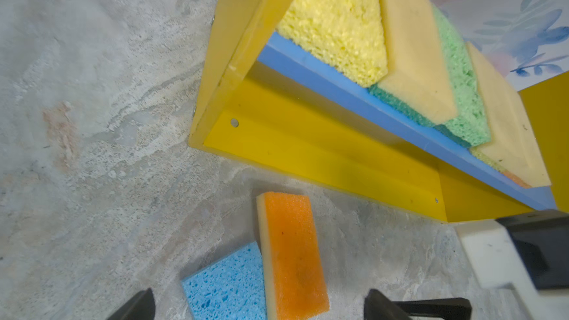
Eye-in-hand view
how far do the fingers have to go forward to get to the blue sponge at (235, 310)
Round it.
That'd be 6 cm.

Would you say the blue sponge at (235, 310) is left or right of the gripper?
Looks like left.

